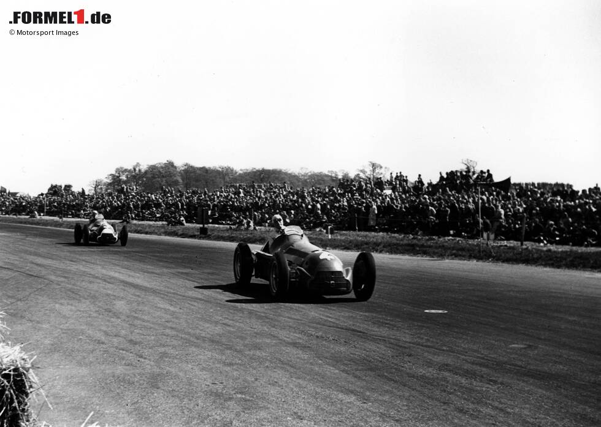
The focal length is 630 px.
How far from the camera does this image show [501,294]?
11.4 meters

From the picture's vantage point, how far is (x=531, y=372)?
592 cm

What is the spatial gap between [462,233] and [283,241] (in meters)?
13.6

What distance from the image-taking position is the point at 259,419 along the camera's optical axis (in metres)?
4.57

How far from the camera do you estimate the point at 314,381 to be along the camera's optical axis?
5.54 metres

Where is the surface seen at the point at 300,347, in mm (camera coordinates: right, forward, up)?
(3, 6902, -1453)

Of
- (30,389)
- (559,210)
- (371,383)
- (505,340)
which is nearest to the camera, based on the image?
(30,389)

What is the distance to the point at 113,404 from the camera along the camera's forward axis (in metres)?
4.95

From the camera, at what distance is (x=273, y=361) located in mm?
6250

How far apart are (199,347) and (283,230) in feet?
14.7

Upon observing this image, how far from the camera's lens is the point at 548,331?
7.98m

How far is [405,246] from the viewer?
69.6 feet

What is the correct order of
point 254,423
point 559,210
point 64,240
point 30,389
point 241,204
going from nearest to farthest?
point 30,389 → point 254,423 → point 559,210 → point 64,240 → point 241,204

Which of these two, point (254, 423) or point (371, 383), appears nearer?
point (254, 423)

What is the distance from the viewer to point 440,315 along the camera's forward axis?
29.8 ft

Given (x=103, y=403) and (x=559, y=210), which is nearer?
(x=103, y=403)

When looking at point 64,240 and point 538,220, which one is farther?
point 64,240

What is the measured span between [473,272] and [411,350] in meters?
8.86

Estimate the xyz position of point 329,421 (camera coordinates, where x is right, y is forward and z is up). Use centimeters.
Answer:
(20, 452, -149)

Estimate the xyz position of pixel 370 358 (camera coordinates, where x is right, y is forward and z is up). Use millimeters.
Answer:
(713, 6445, -1469)

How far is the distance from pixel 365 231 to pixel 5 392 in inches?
949

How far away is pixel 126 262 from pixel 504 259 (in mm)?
10489

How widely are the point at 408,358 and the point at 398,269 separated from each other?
30.2 ft
